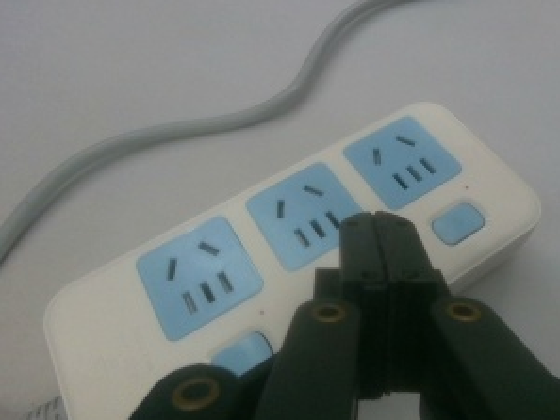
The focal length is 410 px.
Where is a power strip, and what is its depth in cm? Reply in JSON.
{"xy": [191, 302], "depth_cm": 13.3}
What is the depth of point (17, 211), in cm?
18.2
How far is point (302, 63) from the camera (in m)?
0.23
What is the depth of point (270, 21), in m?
0.25
